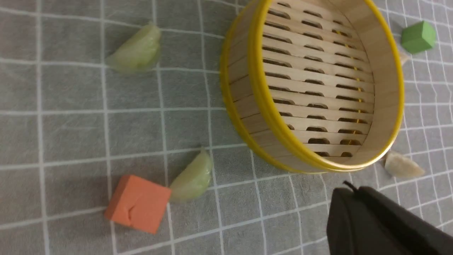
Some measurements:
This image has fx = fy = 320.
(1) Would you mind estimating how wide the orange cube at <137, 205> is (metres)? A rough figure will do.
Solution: 0.04 metres.
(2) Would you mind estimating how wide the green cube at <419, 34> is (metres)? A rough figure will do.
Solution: 0.06 metres.
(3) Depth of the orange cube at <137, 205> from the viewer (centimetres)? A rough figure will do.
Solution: 24 centimetres.
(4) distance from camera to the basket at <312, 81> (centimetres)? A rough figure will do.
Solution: 38 centimetres.
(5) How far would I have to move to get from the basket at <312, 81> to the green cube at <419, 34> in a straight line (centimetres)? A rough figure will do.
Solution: 25 centimetres.
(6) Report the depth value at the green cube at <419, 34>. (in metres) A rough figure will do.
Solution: 0.50 metres.
